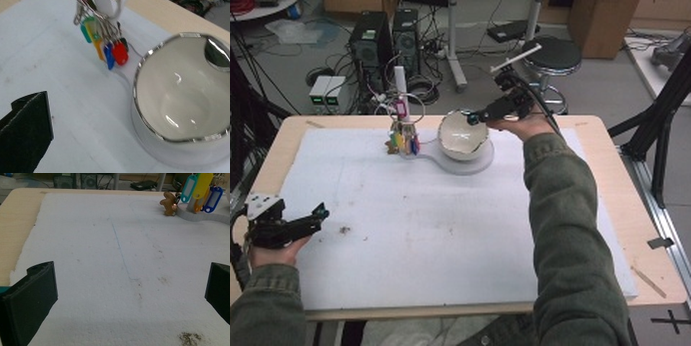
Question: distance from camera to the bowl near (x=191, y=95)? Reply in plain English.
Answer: Measured from the camera, the bowl near (x=191, y=95) is 29.5 cm away.

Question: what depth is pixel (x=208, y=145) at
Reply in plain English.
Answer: Pixel (x=208, y=145) appears at a camera distance of 20.3 cm.

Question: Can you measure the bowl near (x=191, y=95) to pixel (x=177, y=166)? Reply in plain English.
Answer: The distance separating the bowl near (x=191, y=95) and pixel (x=177, y=166) is roughly 9.9 cm.

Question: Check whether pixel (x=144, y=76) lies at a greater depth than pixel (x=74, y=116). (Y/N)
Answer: N

